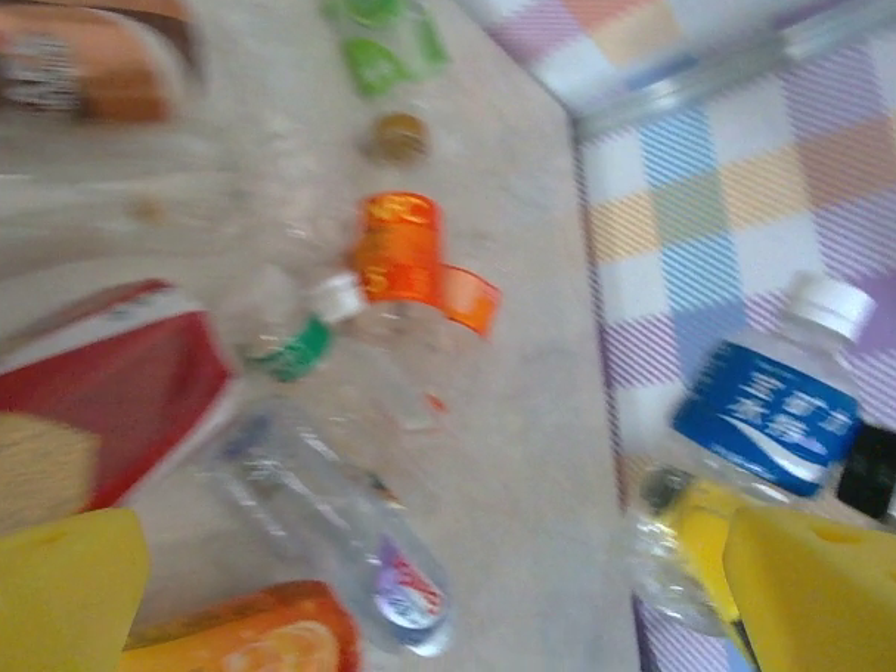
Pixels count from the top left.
Suppose a haze effect is added that grows stronger toward the bottom of the picture; which of the orange-labelled bottle at column 402, row 244 or the red-labelled bottle at column 112, row 390 looks hazier? Answer: the red-labelled bottle
Does the red-labelled bottle at column 112, row 390 sit sideways between the small brown cap at column 397, row 138 and the image's left edge? Answer: yes
Going left to right through the image, is the small brown cap at column 397, row 138 the first of the red-labelled bottle at column 112, row 390 and the small brown cap at column 397, row 138 you would count? Answer: no
